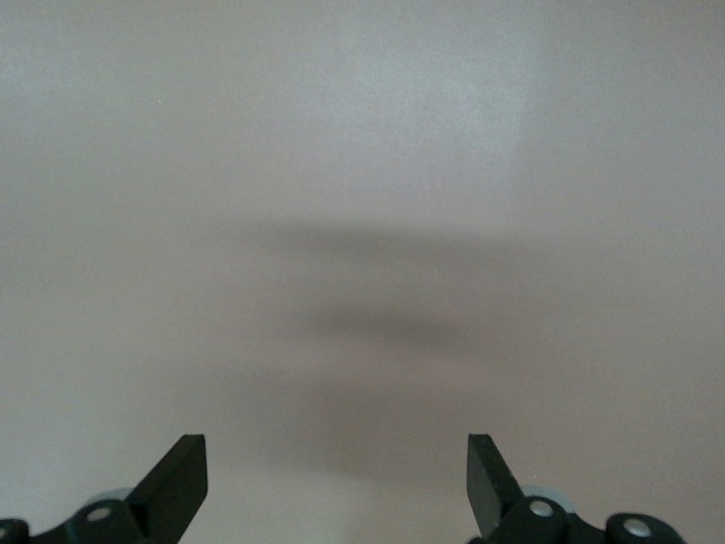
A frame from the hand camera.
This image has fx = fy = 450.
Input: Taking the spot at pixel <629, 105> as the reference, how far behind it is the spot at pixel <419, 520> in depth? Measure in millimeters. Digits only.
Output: 137
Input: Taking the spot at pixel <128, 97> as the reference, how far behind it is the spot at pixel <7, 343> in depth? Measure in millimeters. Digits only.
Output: 89
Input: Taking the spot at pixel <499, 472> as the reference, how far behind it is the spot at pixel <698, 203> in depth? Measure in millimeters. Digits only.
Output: 325
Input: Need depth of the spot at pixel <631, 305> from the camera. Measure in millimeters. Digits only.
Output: 477
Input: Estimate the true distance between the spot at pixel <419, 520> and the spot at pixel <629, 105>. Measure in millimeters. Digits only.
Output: 540
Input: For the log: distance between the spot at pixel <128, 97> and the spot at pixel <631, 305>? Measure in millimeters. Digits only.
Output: 593
